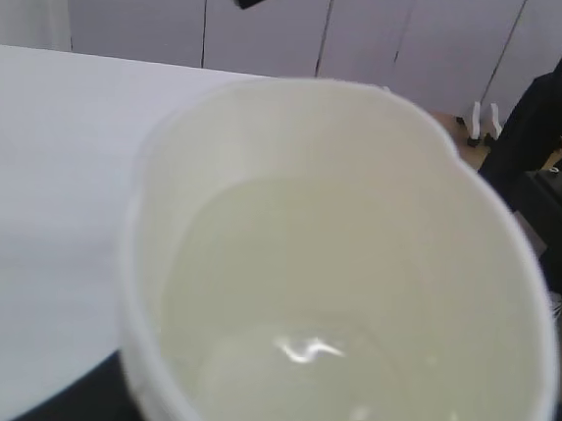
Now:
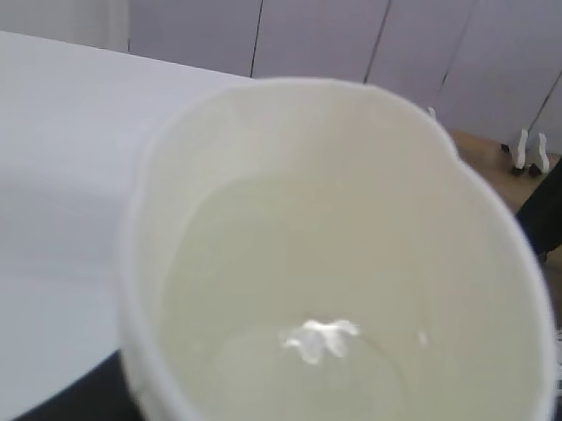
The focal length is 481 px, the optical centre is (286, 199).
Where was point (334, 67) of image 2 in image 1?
[287, 52]
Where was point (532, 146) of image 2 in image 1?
[485, 117]
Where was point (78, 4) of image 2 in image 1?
[13, 5]
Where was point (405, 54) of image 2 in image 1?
[355, 35]
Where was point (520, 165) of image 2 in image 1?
[475, 136]
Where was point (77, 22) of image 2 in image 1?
[14, 24]
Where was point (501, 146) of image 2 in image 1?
[456, 119]
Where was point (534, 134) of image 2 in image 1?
[486, 105]
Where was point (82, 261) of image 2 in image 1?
[17, 272]
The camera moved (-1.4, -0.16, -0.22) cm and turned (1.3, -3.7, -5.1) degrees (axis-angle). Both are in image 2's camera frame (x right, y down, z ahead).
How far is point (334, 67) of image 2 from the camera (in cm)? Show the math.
Same point in image 1: (287, 52)
Lens distortion: small
Without the rotation = (287, 52) rotated by (-1.3, 3.7, 5.1) degrees = (331, 65)
Shift in x = 331 - 334 = -3 px, too small to triangulate
Depth by eye ≈ 169.0 cm
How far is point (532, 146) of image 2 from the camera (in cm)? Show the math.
Same point in image 1: (485, 117)
Lens distortion: small
Without the rotation = (485, 117) rotated by (-1.3, 3.7, 5.1) degrees = (528, 146)
Shift in x = 528 - 532 = -4 px, too small to triangulate
Depth by eye ≈ 208.6 cm
